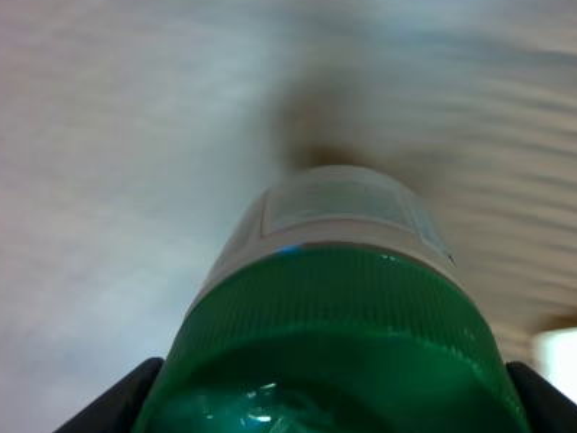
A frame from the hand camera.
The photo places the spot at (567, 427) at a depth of 0.062 meters.
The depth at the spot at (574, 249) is 0.189 meters.
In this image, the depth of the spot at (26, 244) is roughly 0.208 meters.
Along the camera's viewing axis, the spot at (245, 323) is 0.065 meters out.
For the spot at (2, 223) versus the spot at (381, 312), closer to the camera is the spot at (381, 312).
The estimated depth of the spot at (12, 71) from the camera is 0.181 meters.
